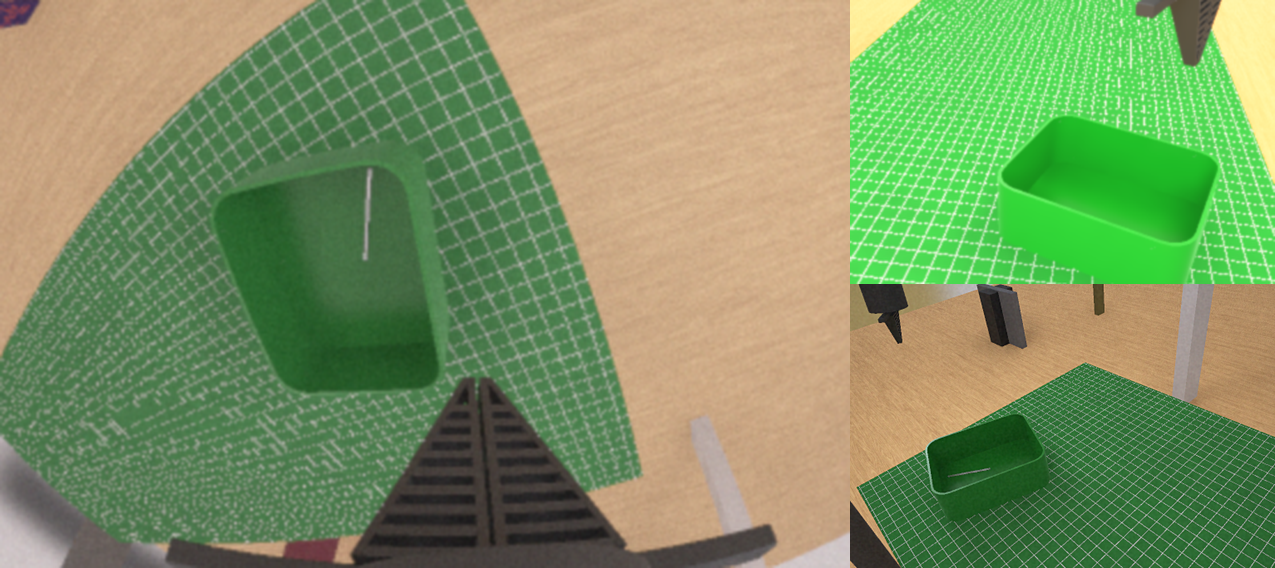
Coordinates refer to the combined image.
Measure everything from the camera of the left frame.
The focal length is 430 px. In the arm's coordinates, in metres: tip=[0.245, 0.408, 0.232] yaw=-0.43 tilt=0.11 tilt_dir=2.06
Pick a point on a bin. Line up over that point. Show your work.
Bin: at (327, 279)
Going straight down, the gripper lands at: (480, 162)
Offset right in the picture ≈ -0.133 m
Offset up in the picture ≈ -0.106 m
Picture right, in the arm's axes = (cos(yaw), sin(yaw)) = (cos(-0.43), sin(-0.43)) = (0.909, -0.417)
Picture up, in the arm's axes = (-sin(yaw), cos(yaw)) = (0.417, 0.909)
Move = offset right · picture right + offset up · picture up = -0.133 · (0.909, -0.417) + (-0.106) · (0.417, 0.909) = (-0.165, -0.041) m
Target = tip + move = (0.245, 0.408) + (-0.165, -0.041) = (0.080, 0.367) m
Length of the move = √((-0.165)² + (-0.041)²) = 0.170 m
Lined up before the move (within 0.02 m)? 0.170 ≥ 0.02, so no
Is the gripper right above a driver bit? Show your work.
Driver bit: at (369, 212)
Going straight down, the gripper lands at: (480, 162)
Offset right in the picture ≈ -0.088 m
Offset up in the picture ≈ -0.041 m
Picture right, in the arm's axes = (cos(yaw), sin(yaw)) = (cos(-0.43), sin(-0.43)) = (0.909, -0.417)
Picture up, in the arm's axes = (-sin(yaw), cos(yaw)) = (0.417, 0.909)
Move = offset right · picture right + offset up · picture up = -0.088 · (0.909, -0.417) + (-0.041) · (0.417, 0.909) = (-0.097, -0.001) m
Target = tip + move = (0.245, 0.408) + (-0.097, -0.001) = (0.148, 0.407) m
Length of the move = √((-0.097)² + (-0.001)²) = 0.097 m
Lined up (within 0.02 m)? 0.097 ≥ 0.02, so no
